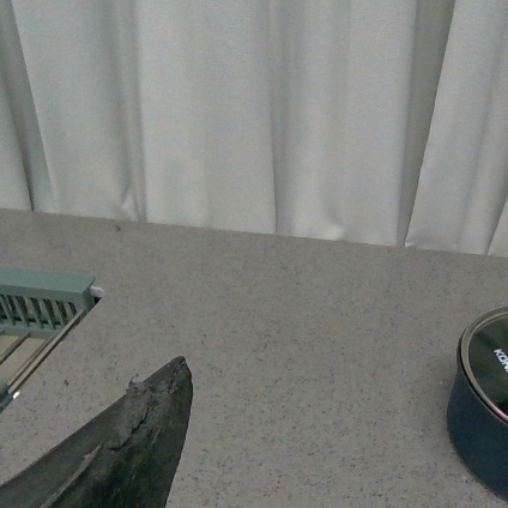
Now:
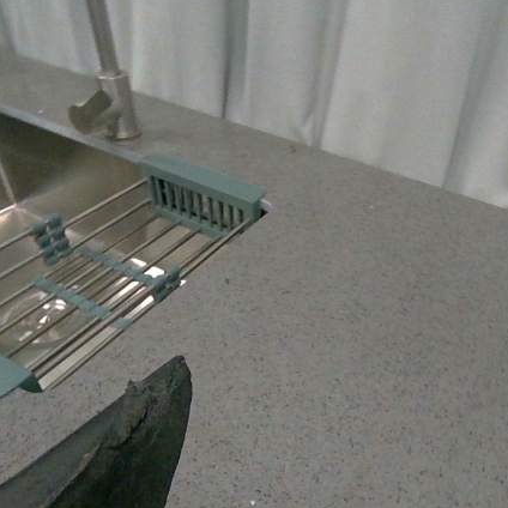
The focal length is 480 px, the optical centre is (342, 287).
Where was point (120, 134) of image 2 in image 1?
out of view
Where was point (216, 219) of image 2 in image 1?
[46, 319]
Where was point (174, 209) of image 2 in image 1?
out of view
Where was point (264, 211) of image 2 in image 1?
[97, 298]
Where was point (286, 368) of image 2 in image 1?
hidden
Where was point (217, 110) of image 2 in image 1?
[24, 203]
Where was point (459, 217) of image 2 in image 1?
[296, 258]
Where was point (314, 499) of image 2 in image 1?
out of view
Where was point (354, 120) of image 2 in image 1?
[173, 188]
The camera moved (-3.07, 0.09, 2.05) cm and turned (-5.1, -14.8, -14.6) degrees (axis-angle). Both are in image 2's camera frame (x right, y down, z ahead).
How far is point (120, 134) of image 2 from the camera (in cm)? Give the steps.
In image 1: out of view, so can't triangulate
Estimated depth ≈ 72.1 cm
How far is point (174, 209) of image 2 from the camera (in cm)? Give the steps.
In image 1: out of view, so can't triangulate
Estimated depth ≈ 69.1 cm
